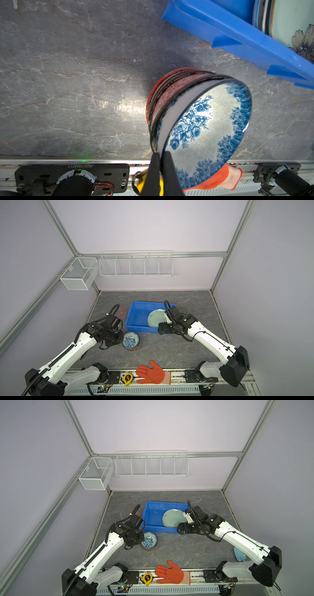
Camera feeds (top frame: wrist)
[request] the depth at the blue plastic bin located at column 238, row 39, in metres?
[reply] It's 0.118 metres away.
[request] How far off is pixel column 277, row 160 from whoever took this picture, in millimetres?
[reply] It's about 372 millimetres away.
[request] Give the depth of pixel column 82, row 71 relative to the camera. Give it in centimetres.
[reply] 17.8 centimetres.
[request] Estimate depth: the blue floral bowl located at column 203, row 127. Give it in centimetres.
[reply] Somewhere near 15.8 centimetres.
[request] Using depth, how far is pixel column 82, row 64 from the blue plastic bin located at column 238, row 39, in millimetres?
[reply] About 214 millimetres apart.
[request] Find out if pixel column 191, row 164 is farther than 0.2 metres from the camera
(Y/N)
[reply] N
